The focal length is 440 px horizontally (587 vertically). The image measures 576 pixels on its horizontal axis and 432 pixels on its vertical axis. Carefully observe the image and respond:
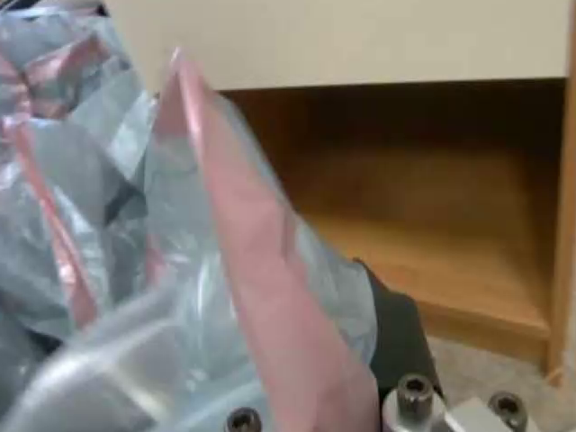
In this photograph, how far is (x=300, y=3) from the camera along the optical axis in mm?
338

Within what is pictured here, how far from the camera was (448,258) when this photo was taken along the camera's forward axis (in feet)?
1.583

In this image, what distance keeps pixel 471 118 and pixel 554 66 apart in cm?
32.1

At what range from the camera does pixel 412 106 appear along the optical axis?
2.127 feet

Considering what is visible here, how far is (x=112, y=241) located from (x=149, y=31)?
0.187m

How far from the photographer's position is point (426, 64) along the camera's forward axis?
0.322 meters

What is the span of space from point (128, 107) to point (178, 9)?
0.271m

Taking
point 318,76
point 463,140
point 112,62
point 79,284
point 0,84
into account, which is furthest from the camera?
point 112,62

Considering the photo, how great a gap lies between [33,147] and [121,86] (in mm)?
217

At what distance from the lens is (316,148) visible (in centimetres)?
67.1

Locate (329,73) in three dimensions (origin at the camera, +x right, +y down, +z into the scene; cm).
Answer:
(3.5, -8.8, 36.4)

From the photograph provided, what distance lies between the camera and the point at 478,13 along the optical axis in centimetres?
28.4

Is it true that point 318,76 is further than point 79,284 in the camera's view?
No

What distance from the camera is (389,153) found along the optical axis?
0.609m

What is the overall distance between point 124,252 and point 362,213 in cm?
28.9

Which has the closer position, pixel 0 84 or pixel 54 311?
pixel 54 311

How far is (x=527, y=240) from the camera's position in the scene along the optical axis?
456 mm

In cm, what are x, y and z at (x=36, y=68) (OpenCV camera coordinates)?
(-42.0, -18.4, 77.3)

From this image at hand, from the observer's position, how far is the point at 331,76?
36.3cm

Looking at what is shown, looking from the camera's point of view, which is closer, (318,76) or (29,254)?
(318,76)

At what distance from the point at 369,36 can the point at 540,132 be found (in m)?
0.328

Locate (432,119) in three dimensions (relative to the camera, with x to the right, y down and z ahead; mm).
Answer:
(206, -104, 618)

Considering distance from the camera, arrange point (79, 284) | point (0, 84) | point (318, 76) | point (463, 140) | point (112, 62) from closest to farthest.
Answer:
1. point (318, 76)
2. point (79, 284)
3. point (463, 140)
4. point (0, 84)
5. point (112, 62)
